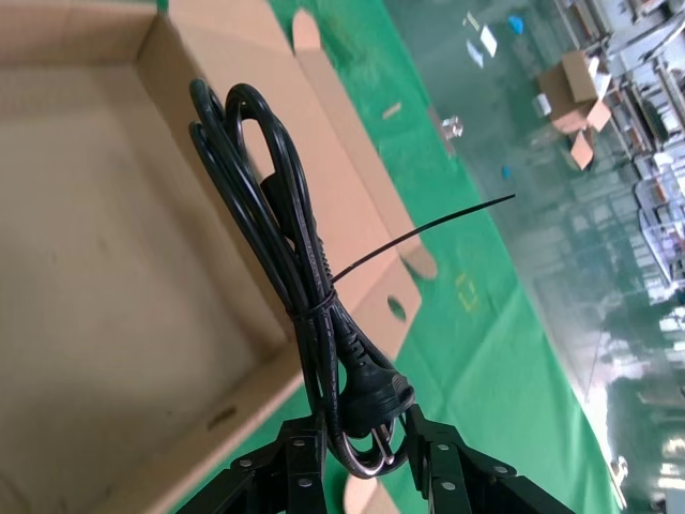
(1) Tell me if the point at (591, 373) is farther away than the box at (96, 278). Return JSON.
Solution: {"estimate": true}
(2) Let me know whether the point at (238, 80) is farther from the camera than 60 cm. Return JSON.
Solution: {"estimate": false}
